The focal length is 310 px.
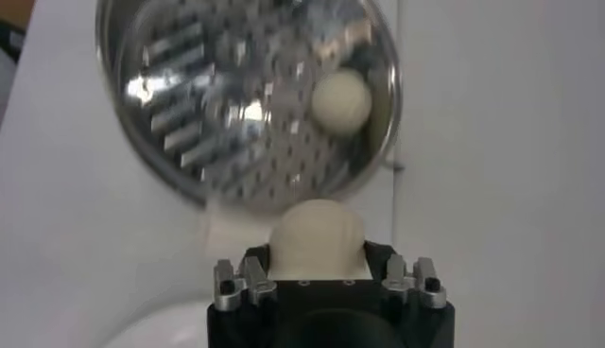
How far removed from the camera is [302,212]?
0.752 ft

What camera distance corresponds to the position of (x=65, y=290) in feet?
1.25

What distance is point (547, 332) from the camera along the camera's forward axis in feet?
2.06

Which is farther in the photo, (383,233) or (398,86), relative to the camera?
(383,233)

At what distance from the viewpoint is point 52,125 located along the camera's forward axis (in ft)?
1.32

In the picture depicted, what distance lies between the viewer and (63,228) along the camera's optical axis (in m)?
0.39

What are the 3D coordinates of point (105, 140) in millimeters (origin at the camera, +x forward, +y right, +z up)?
(423, -273, 54)

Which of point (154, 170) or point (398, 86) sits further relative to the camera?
point (398, 86)

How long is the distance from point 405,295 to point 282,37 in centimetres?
33.6

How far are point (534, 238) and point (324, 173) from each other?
0.55 m

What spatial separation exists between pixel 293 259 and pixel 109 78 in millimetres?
197

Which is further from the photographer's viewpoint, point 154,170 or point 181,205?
point 181,205

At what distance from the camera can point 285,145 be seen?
14.37 inches

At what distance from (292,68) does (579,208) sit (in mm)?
744

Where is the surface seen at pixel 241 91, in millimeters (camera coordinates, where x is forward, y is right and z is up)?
(352, -72, 100)

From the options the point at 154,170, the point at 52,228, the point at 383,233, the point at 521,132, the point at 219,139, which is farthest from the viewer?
the point at 521,132

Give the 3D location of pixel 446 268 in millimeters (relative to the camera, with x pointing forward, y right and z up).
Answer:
(575, 263, -164)

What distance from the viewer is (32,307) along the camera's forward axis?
36.7 cm

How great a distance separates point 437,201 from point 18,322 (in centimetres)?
64.2

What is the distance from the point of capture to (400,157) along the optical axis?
592 millimetres

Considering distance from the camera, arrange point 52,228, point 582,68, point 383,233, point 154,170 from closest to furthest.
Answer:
point 154,170 → point 52,228 → point 383,233 → point 582,68

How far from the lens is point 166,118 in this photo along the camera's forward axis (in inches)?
12.39

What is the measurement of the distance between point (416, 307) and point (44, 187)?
0.46 meters
